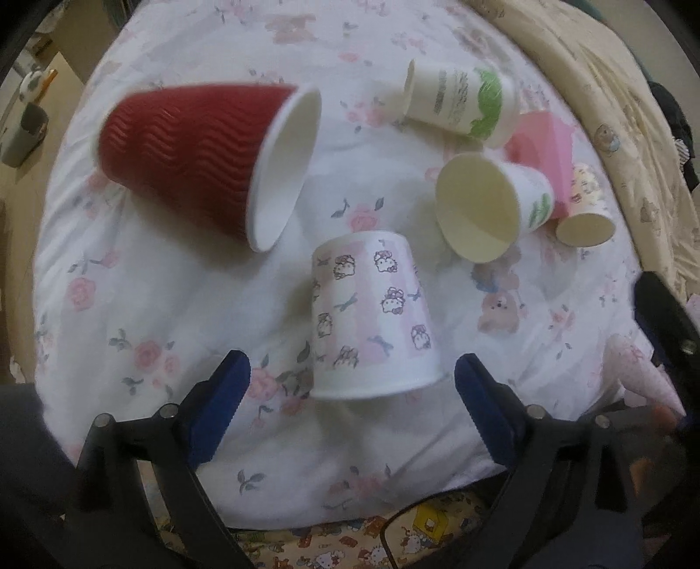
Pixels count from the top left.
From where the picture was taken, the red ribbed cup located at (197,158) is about 8.6 centimetres away.
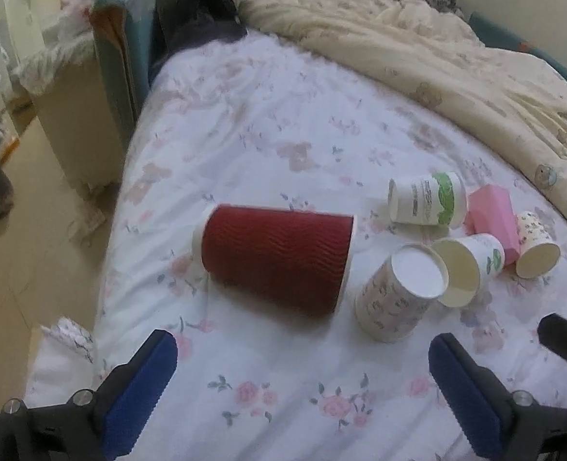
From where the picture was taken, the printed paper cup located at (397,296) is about 21.4 centimetres away.
